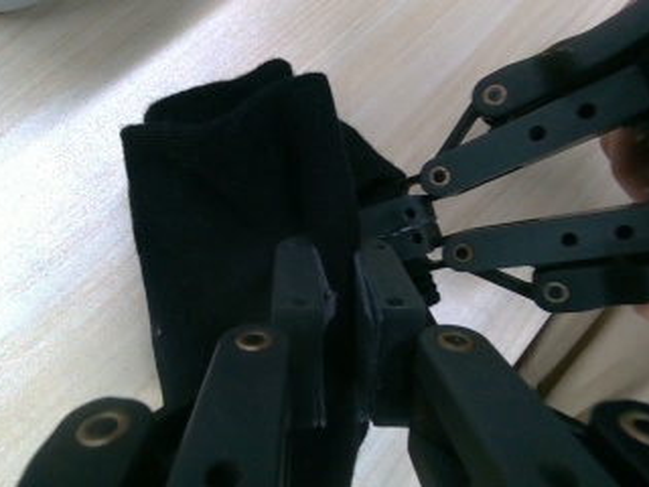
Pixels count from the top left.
Work out whether pixel 374,19 or pixel 313,138 is the more distant one. -> pixel 374,19
How far is pixel 380,297 from where the picture was taken in mm? -> 73 mm
Roughly how far is pixel 374,19 from pixel 566,199 in the actual scene in mm? -> 119 mm
Who's closer to the camera, pixel 78,205 or pixel 566,199? -> pixel 78,205
